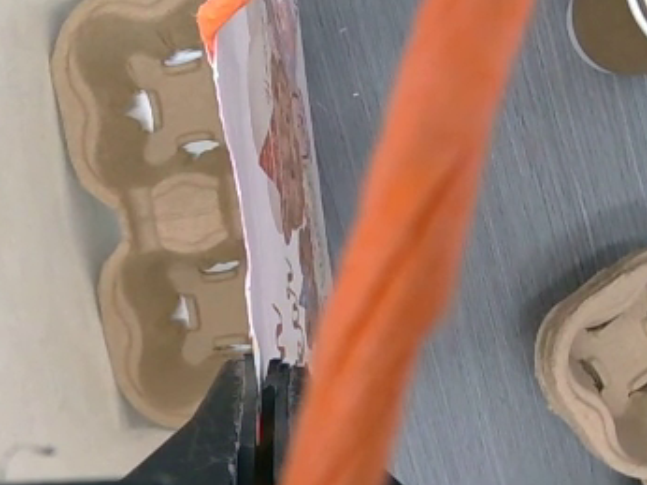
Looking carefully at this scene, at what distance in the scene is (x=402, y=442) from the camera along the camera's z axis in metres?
0.420

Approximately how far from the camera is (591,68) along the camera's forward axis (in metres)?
0.417

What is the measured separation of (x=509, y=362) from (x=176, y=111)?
231 mm

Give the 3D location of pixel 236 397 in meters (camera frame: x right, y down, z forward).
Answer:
(-0.014, 0.025, 0.116)

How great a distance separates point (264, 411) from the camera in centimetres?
11.1

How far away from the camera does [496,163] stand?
0.415 m

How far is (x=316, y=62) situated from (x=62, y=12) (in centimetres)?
13.3

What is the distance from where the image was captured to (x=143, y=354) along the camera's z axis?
0.351m

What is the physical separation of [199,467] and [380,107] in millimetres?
338

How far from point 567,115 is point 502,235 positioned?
75mm

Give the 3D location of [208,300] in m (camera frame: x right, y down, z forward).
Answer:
(-0.058, 0.029, 0.366)

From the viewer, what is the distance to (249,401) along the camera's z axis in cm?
11.4

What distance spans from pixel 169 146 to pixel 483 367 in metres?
0.214

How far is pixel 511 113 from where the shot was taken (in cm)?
41.4

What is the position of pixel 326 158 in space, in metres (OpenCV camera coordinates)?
(0.001, -0.045, 0.406)

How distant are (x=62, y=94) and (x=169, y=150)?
0.055 meters

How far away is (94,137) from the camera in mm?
339

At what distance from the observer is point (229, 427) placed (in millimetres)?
101
